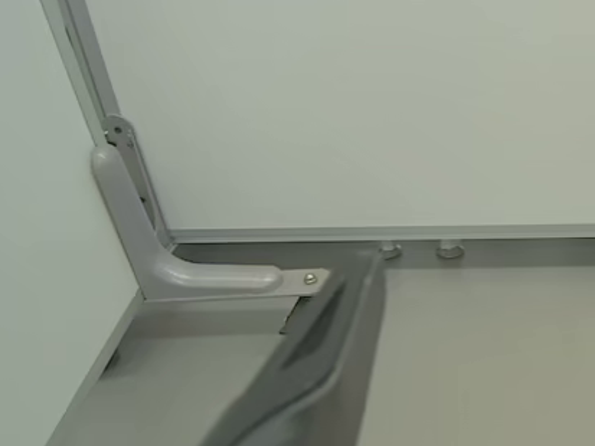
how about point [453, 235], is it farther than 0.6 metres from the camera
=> yep
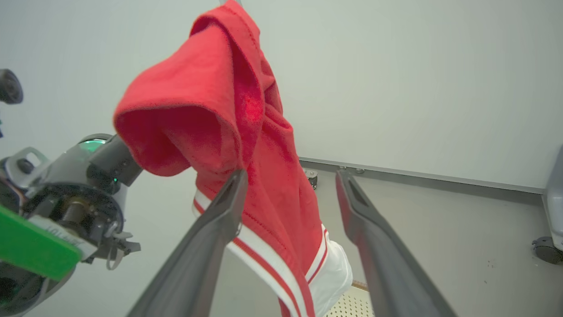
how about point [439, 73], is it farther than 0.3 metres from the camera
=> yep
